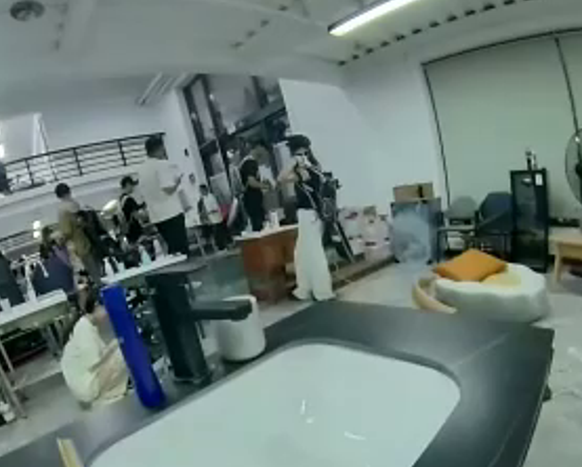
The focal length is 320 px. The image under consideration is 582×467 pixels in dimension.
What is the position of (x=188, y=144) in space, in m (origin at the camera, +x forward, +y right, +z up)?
(6.167, -1.903, 1.801)

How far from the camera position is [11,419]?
1476 mm

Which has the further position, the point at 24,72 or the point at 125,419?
the point at 24,72

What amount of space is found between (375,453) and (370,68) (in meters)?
5.380

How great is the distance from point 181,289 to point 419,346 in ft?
1.212

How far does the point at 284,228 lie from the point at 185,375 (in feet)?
10.495

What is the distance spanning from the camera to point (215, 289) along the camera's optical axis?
10.994 feet

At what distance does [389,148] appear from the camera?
4918 mm

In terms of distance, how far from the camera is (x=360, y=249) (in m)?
4.467

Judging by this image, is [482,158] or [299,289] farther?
[482,158]

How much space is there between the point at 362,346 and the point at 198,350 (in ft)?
0.867

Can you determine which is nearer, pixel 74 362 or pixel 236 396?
pixel 236 396

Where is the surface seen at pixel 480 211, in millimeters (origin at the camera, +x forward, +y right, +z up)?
(3944, 2307, 372)

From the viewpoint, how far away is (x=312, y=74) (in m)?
4.644

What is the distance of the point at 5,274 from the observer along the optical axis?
2.010 metres

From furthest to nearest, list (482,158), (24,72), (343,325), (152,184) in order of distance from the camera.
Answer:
(482,158) → (152,184) → (24,72) → (343,325)

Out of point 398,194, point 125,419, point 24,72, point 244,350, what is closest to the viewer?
point 125,419

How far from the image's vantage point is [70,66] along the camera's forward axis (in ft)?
7.943

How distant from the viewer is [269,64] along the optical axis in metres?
4.056

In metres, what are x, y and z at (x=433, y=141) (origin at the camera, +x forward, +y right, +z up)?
(4.484, 1.917, 1.282)

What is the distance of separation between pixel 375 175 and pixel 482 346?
4.907m

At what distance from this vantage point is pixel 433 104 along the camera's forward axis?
177.04 inches

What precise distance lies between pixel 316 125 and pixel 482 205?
2850mm
